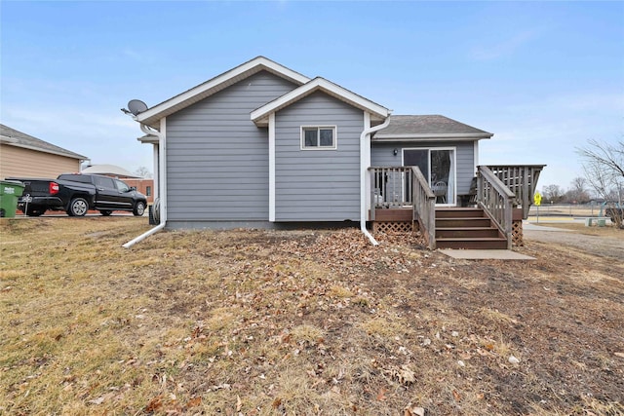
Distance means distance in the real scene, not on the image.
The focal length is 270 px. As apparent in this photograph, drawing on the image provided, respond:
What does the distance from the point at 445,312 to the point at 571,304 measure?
5.73 feet

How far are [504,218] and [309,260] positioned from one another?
15.0 feet

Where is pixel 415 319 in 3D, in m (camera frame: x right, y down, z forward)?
(1.16, 1.24, 3.06)

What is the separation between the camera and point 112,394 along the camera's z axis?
2.06 metres

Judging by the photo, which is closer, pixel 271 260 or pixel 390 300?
pixel 390 300

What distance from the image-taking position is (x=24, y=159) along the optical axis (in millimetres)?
13617

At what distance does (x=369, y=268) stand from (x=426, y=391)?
2.68 m

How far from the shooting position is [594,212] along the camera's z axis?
31781mm

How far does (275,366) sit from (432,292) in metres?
2.41

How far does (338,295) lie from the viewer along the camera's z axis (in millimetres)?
3650

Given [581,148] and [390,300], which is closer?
[390,300]

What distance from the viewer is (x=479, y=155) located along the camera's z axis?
9203mm

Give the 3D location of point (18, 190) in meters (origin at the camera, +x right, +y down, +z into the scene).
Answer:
(-10.80, -0.64, 10.10)

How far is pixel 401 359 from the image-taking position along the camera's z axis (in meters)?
2.42

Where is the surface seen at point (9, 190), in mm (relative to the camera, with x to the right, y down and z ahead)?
(-10924, -633, 9922)

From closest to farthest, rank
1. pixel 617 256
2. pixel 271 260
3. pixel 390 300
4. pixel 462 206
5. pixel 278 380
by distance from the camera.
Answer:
pixel 278 380, pixel 390 300, pixel 271 260, pixel 617 256, pixel 462 206

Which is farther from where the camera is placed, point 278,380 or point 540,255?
point 540,255

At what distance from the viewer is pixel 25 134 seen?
15.4 meters

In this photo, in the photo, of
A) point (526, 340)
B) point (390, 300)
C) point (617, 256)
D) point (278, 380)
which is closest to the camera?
point (278, 380)

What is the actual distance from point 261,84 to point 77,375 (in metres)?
7.70

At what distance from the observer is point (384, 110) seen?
714cm

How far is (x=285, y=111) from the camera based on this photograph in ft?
24.1

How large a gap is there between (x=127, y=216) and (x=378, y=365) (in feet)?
49.0
